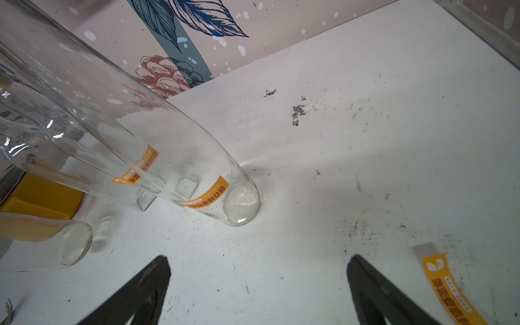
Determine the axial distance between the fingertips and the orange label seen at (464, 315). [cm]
Approximately 2.4 cm.

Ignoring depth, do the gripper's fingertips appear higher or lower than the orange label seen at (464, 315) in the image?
Higher.

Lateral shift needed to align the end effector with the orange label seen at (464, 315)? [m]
0.176 m right.

